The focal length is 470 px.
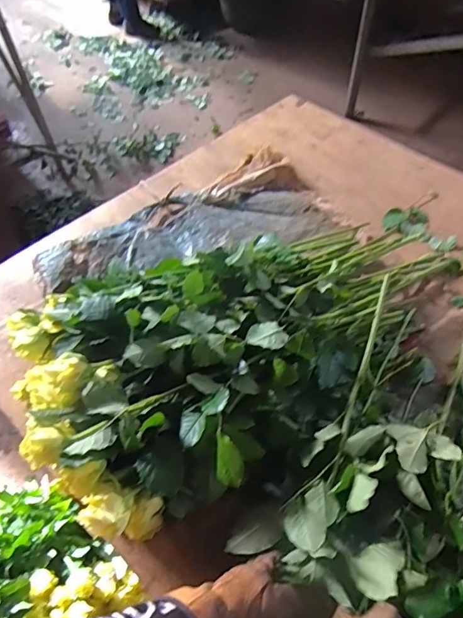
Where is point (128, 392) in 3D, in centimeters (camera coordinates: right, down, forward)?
(-12.4, 10.3, 55.8)

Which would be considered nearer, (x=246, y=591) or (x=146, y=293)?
(x=246, y=591)

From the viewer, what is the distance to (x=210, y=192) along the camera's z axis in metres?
0.925

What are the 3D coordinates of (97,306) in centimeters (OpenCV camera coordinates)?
(-16.6, 0.0, 59.2)

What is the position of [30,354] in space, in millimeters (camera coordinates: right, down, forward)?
(-258, 62, 606)

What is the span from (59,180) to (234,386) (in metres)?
1.935

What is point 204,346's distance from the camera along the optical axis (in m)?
0.551

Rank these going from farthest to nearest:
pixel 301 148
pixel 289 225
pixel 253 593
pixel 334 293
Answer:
pixel 301 148, pixel 289 225, pixel 334 293, pixel 253 593

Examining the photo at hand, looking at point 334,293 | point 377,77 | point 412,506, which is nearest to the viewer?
point 412,506

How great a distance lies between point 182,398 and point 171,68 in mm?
2525

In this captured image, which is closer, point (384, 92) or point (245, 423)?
point (245, 423)

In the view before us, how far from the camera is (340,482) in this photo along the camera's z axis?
497 mm

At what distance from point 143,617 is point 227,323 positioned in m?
0.342

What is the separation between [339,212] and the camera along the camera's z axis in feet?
2.897

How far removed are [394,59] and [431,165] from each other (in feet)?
5.174

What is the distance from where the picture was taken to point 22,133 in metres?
2.451

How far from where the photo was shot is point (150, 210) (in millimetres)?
899

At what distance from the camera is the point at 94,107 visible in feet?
8.208

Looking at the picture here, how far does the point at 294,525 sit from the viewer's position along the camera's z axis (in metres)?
0.477

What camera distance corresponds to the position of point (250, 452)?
51.8cm

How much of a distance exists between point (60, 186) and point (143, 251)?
1577 mm

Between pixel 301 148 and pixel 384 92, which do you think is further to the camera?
pixel 384 92

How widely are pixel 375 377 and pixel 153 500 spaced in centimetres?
33.8
